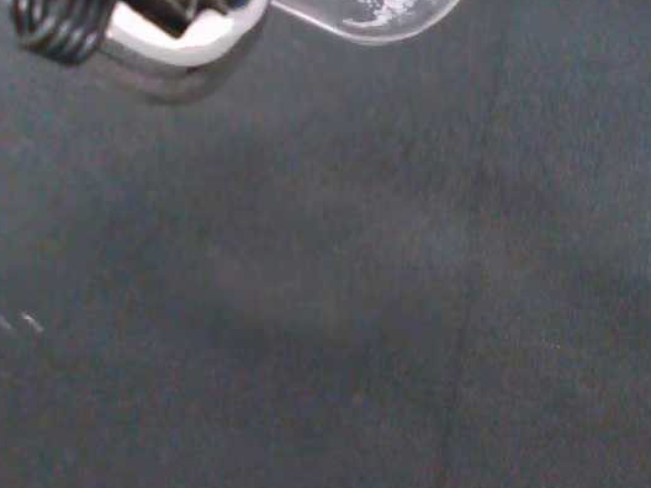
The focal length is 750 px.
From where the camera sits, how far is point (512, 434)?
17.6cm

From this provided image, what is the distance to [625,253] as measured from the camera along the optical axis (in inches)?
7.98

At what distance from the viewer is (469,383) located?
18.1 cm

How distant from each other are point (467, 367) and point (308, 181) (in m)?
0.065

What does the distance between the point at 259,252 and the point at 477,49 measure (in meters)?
0.097

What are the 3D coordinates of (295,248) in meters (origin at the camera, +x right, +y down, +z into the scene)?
(-0.008, 0.001, 0.194)

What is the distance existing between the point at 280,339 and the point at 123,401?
0.126 ft

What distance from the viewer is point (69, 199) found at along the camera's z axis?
19.4 centimetres

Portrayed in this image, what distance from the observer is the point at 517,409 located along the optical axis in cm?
17.9

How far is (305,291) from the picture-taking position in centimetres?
18.8

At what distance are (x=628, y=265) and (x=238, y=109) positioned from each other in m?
0.114

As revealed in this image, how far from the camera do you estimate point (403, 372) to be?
18.1 centimetres

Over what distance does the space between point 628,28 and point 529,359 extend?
0.400 feet

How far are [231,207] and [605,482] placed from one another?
0.112m

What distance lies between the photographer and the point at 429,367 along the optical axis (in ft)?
0.596

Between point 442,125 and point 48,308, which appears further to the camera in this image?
point 442,125

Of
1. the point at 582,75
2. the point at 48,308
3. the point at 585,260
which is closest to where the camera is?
the point at 48,308

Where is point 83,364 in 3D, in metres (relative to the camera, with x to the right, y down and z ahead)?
(-0.056, 0.028, 0.174)

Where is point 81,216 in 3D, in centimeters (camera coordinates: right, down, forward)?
(-6.2, -0.7, 19.2)

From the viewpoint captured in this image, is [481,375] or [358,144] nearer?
[481,375]

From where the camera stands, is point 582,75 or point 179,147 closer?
point 179,147

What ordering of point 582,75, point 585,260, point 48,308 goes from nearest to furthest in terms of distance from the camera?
point 48,308, point 585,260, point 582,75

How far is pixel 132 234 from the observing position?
0.191 meters
